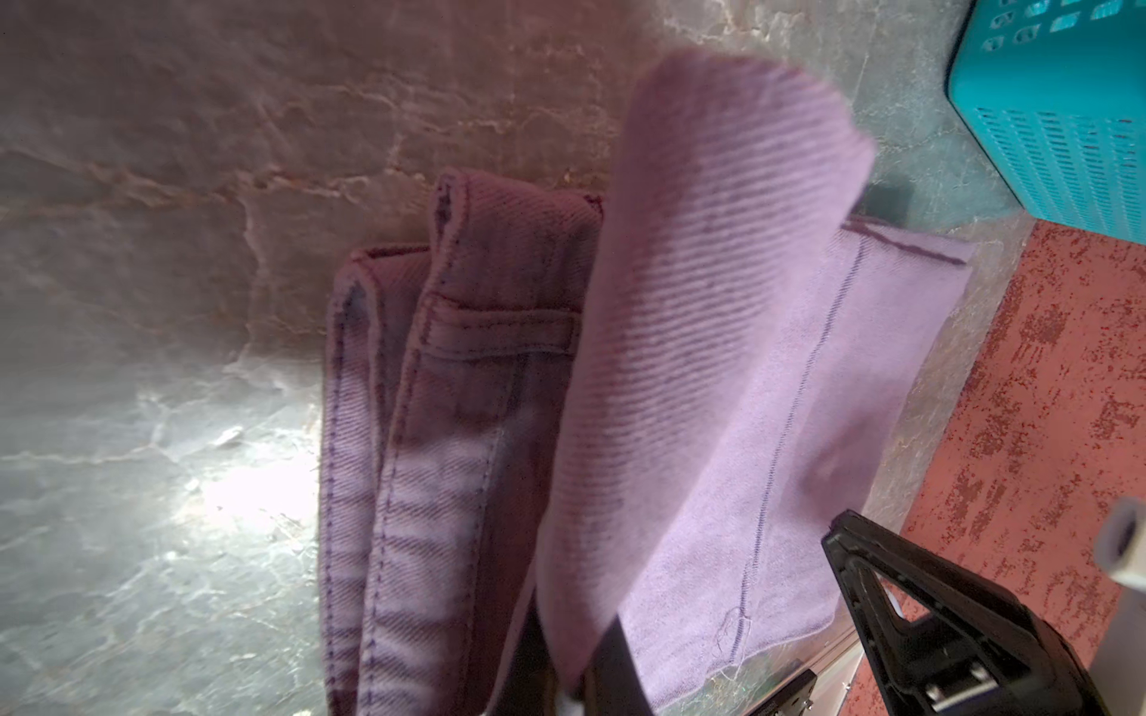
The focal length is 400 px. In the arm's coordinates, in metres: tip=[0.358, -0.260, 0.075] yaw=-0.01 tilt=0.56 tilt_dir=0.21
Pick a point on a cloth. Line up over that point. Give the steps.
Cloth: at (439, 498)
Going straight down, the gripper lands at: (472, 453)
Error right in the picture ≈ -0.020 m
Error up in the picture ≈ 0.013 m, after correcting for the viewing angle (in raw pixels, the point is below the landing spot)
Picture right, in the arm's axes = (cos(yaw), sin(yaw)) = (cos(-0.01), sin(-0.01)) = (1.000, -0.010)
Picture up, in the arm's axes = (-sin(yaw), cos(yaw)) = (0.010, 1.000)
Move = error right × picture right + error up × picture up = -0.020 × (1.000, -0.010) + 0.013 × (0.010, 1.000) = (-0.020, 0.013) m
Goal = tip + move = (0.358, -0.260) + (-0.020, 0.013) = (0.338, -0.247) m
Length of the move = √((-0.020)² + 0.013²) = 0.024 m
Already lined up (within 0.02 m)? 0.024 ≥ 0.02, so no
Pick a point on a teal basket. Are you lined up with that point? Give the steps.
Teal basket: at (1040, 38)
Going straight down, the gripper lands at: (472, 453)
Error right in the picture ≈ 0.288 m
Error up in the picture ≈ 0.151 m
Picture right, in the arm's axes = (cos(yaw), sin(yaw)) = (cos(-0.01), sin(-0.01)) = (1.000, -0.010)
Picture up, in the arm's axes = (-sin(yaw), cos(yaw)) = (0.010, 1.000)
Move = error right × picture right + error up × picture up = 0.288 × (1.000, -0.010) + 0.151 × (0.010, 1.000) = (0.290, 0.148) m
Goal = tip + move = (0.358, -0.260) + (0.290, 0.148) = (0.648, -0.112) m
Length of the move = √(0.290² + 0.148²) = 0.326 m
Lined up (within 0.02 m)? 0.326 ≥ 0.02, so no
